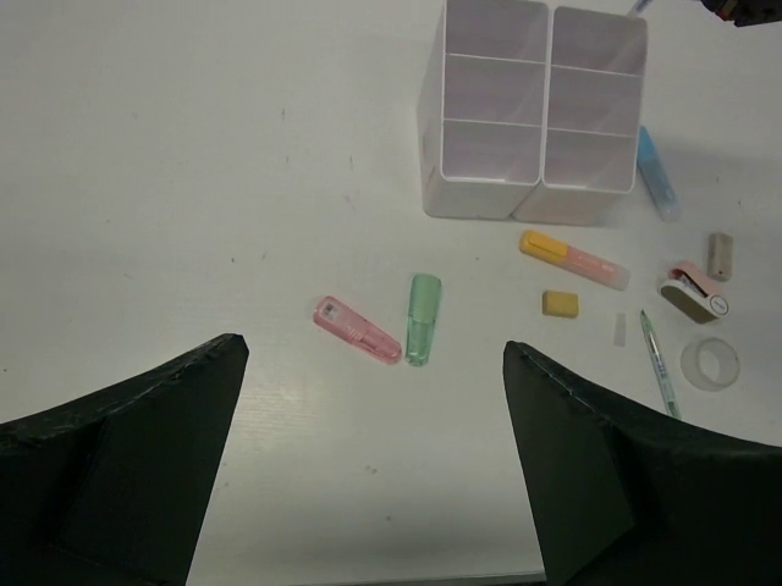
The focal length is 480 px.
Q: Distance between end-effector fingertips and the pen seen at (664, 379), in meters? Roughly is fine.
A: The fingertips are 0.42 meters from the pen seen at (664, 379).
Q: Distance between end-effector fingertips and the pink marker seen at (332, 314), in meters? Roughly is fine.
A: The fingertips are 0.27 meters from the pink marker seen at (332, 314).
